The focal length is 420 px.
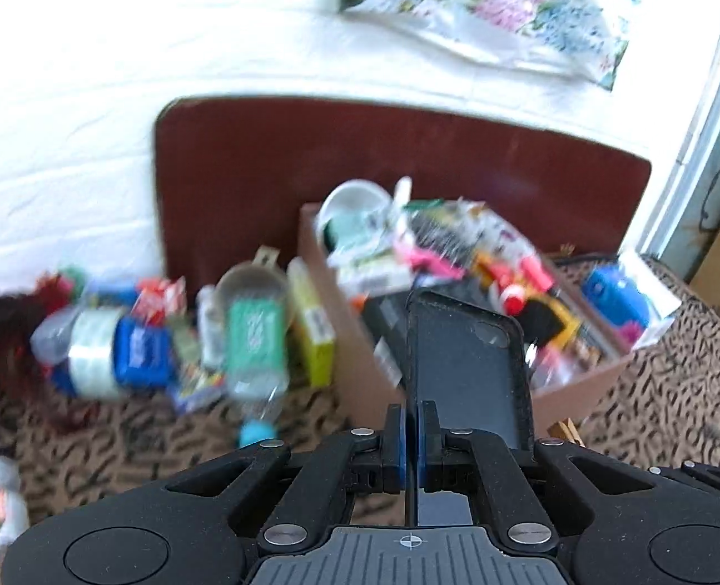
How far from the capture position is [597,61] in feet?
1.391

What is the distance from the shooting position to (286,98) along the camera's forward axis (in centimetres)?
37.6

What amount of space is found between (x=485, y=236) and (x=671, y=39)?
606mm

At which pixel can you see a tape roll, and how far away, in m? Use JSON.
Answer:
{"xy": [94, 354], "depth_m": 0.305}

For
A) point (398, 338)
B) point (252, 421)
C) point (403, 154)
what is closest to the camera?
point (398, 338)

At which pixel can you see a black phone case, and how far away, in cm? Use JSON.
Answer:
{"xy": [466, 371], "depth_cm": 17.3}

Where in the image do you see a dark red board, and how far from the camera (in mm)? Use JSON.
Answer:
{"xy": [391, 170], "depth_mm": 470}

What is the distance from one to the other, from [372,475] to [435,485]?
0.017m

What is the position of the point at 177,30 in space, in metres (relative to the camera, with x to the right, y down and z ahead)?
(-0.175, -0.241, 0.301)

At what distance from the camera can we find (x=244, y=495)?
71 mm

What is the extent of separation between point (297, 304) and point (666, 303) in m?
0.531

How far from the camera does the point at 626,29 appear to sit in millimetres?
419

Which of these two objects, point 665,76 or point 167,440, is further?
point 665,76

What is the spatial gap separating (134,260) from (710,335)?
0.942 meters

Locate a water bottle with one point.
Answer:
(255, 348)

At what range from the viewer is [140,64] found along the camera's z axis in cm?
30.5

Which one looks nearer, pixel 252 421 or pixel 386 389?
pixel 386 389

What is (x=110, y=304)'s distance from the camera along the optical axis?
0.365 m

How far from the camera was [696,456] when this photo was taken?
0.365m

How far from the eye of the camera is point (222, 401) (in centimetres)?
37.2

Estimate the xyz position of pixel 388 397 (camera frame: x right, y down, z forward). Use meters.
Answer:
(0.020, 0.074, 0.287)
